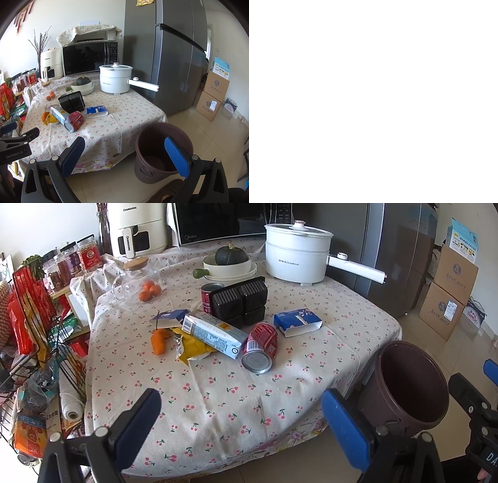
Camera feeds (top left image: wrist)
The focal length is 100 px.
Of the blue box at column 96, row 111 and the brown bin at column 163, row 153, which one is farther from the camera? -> the brown bin
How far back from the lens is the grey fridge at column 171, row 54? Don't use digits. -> five hundred thirty-eight millimetres
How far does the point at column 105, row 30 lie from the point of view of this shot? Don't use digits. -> five hundred thirteen millimetres
